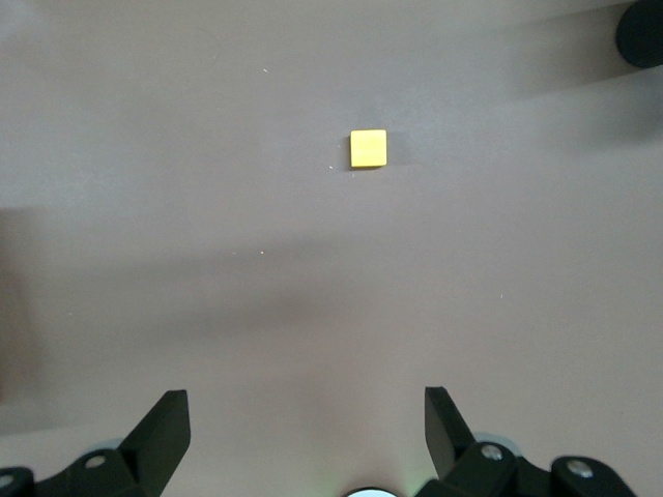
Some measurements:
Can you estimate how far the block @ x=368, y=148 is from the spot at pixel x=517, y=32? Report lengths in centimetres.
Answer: About 27 cm apart.
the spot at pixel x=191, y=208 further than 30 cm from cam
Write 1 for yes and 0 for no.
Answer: 1
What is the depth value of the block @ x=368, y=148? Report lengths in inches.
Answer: I'd say 23 in.
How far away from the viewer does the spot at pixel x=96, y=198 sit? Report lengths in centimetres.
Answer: Around 63 cm.
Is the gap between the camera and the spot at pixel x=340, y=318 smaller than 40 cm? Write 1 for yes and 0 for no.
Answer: 0
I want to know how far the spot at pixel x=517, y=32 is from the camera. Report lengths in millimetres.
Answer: About 570 mm.
